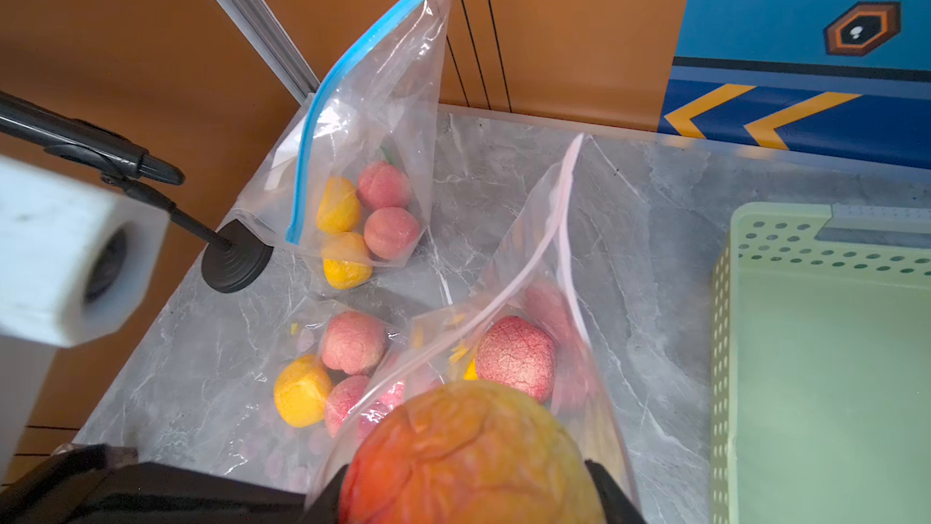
Prompt: Tool frame: the peach's up/down offset from the tool axis?
Response: Up by 2.9 centimetres.

Prompt: What distance is the basket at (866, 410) from the camera at?
Response: 28.6 centimetres.

Prompt: What lateral offset separates the peach from the gripper's fingertips?
Response: Left by 0.1 centimetres.

Prompt: How far left or right of the fingertips is the basket?
Response: Right by 30.6 centimetres.

